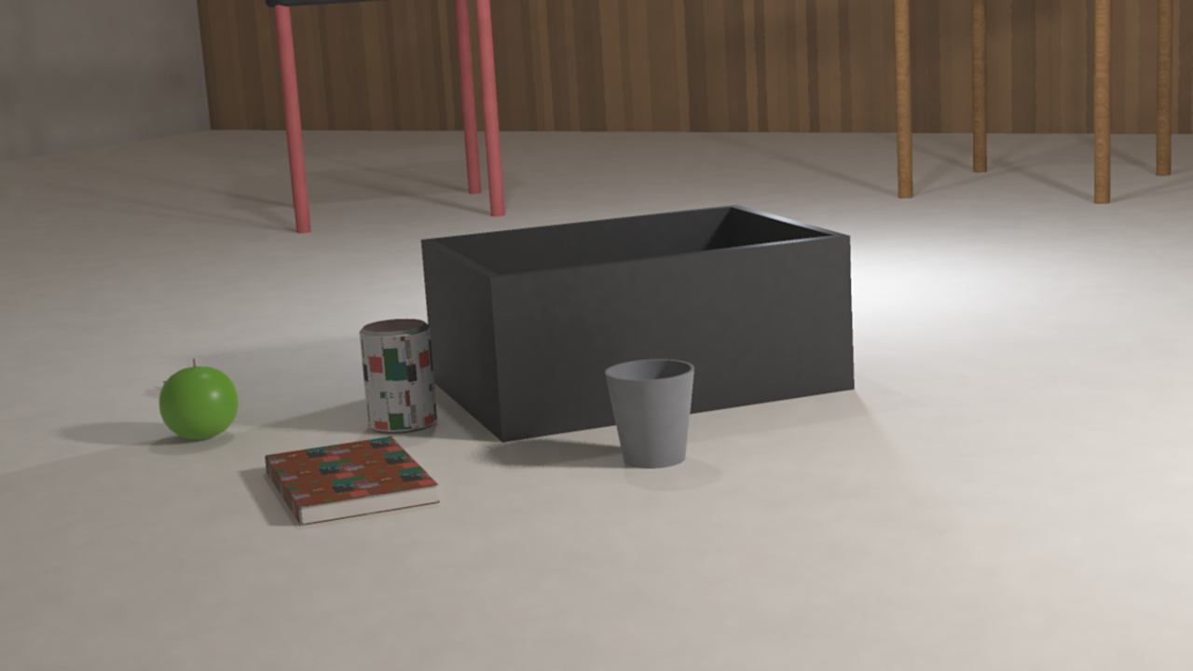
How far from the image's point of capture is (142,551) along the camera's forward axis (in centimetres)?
144.3

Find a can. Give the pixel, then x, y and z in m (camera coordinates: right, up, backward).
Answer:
(398, 376), at (-0.206, -0.042, -1.750)

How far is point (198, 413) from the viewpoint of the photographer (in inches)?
69.05

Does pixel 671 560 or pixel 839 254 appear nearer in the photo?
pixel 671 560

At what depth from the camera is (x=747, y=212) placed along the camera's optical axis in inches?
79.45

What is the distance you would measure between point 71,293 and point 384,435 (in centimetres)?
117.7

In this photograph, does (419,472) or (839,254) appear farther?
(839,254)

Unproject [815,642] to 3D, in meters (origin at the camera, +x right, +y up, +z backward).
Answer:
(0.152, -0.213, -1.165)

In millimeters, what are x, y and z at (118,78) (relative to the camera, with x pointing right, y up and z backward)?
(-1557, 837, -5481)

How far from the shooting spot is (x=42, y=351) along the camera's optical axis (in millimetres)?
2293

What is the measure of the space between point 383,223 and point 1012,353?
1.656 m

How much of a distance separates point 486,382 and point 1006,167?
6.993ft

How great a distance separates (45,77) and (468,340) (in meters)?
3.881

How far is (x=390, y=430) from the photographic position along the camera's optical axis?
5.784 ft

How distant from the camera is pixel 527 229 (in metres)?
1.979

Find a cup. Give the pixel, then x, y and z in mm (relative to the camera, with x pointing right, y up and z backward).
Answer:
(651, 410), at (52, -70, -1569)

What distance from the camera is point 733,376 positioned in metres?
1.783

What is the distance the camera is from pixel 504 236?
197.2 cm

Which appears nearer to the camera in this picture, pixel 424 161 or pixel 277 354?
pixel 277 354
